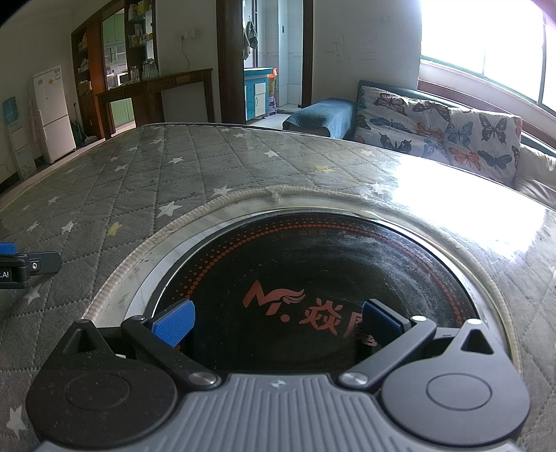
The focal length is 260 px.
- the spot at pixel (423,212) depth estimate: 250 mm
- the spot at pixel (176,203) depth from viewpoint: 253 mm
- distance to the spot at pixel (147,73) minus distance to the spot at pixel (253,137): 1360 mm
